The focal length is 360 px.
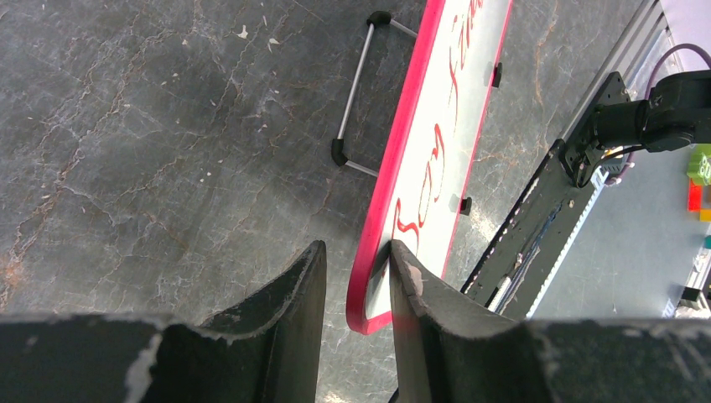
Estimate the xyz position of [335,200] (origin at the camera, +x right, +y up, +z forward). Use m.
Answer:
(-0.024, 0.002, 0.341)

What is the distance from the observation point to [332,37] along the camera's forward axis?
33.2 cm

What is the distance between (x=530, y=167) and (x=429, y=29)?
0.402 m

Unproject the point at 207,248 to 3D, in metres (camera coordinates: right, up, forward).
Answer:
(-0.122, -0.036, 0.287)

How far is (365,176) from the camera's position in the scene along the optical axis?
0.355 metres

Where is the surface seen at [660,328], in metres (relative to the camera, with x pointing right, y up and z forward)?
(0.028, -0.012, 0.034)

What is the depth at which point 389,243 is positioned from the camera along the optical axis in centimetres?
14.0

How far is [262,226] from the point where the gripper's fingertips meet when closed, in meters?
0.178

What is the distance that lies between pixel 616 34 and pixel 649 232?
35.8 centimetres

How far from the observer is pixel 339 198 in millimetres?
343

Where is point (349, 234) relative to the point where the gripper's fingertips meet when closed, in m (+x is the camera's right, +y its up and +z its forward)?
(-0.010, -0.012, 0.200)

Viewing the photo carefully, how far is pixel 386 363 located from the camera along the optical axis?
379mm

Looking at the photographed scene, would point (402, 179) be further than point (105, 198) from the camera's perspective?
No

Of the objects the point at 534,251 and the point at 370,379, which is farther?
the point at 534,251

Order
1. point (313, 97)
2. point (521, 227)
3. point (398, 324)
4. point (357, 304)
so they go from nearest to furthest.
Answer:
point (398, 324)
point (357, 304)
point (313, 97)
point (521, 227)

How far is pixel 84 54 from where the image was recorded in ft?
0.797

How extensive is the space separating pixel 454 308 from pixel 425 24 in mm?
106

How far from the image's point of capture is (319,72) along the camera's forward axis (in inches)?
12.88

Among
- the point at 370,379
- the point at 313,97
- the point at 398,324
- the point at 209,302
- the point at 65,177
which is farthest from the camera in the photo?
the point at 370,379

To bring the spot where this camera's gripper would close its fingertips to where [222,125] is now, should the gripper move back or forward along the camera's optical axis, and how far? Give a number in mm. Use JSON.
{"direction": "forward", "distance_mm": 139}

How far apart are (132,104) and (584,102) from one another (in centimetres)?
57.8

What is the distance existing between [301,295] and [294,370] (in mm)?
19

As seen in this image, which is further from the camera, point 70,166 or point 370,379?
point 370,379

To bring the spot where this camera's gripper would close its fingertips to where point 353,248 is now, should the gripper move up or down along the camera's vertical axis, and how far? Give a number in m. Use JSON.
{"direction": "down", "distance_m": 0.026}

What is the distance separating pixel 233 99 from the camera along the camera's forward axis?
0.292 meters

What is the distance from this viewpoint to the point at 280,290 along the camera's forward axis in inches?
3.63

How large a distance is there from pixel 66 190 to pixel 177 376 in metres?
0.275
